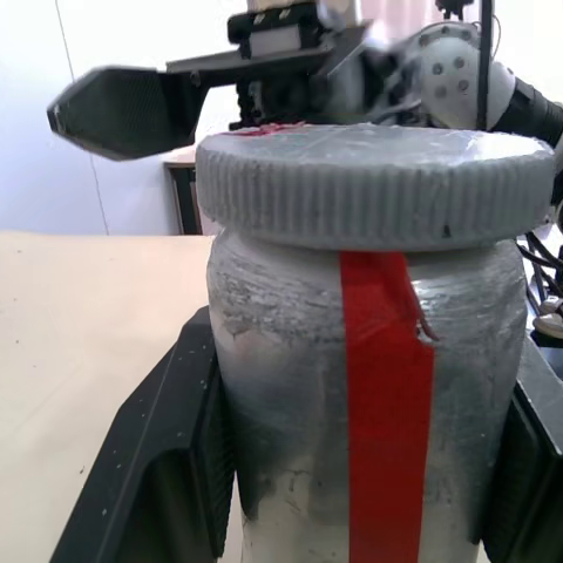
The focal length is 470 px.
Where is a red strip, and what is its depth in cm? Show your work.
Pixel: (391, 364)
Endpoints: (348, 408), (430, 405)
Apparent span = √((430 - 348)² + (408 - 405)²) = 82 px
Real span ≈ 1.0 cm
Distance = focal length × real span / apparent span = 470 × 1.0 / 82 = 5.7 cm
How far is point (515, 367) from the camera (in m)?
0.06
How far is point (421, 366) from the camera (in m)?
0.06
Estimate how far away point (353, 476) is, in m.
0.06
